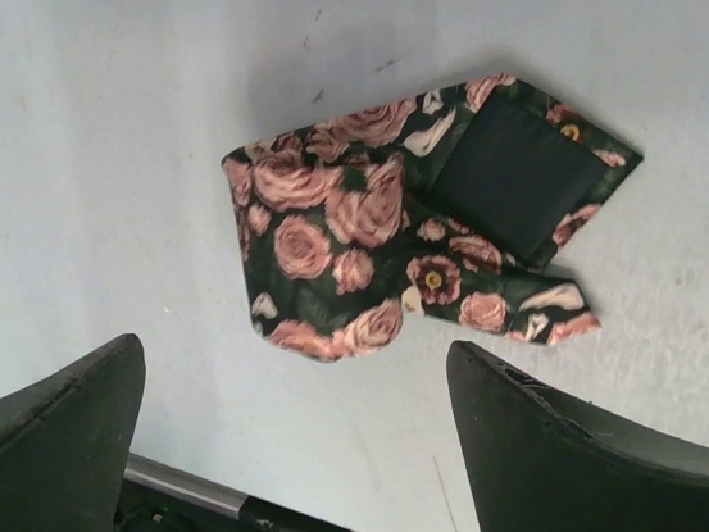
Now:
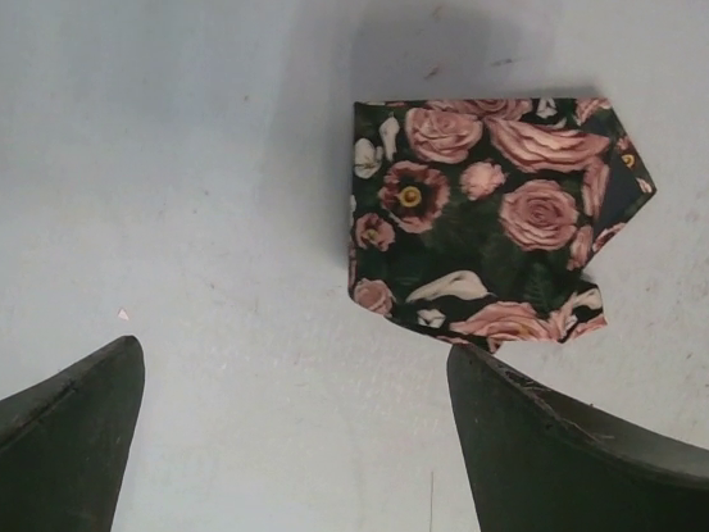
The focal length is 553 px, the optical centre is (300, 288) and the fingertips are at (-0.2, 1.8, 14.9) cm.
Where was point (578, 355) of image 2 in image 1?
[583, 359]
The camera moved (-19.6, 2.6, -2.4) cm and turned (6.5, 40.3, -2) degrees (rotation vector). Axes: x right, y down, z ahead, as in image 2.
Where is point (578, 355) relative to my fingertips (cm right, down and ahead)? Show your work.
Same point in image 1: (583, 359)
Lens distortion: small
With the camera's turn undone = (583, 359) rotated by (-6.5, -40.3, 2) degrees = (168, 420)
Disparity in x = 168 − 578 = -410 px
Pixels from centre = 168 − 300 = -132 px
Depth = (focal length × move right − pixels from centre × move ahead) ÷ disparity = (553 × (-19.6) − (-132) × (-2.4)) ÷ (-410) = (-10838.8 − 316.8) ÷ (-410) = -11155.6 ÷ (-410) = 27.2 cm
Right of the camera ≈ 13.9 cm
Down from the camera ≈ 3.3 cm
Offset = (right, down, depth) − fingertips = (13.9, 3.3, 27.2) − (-0.2, 1.8, 14.9) = (14.1, 1.5, 12.3) cm
If I closed now, would that point be between the fingertips? no
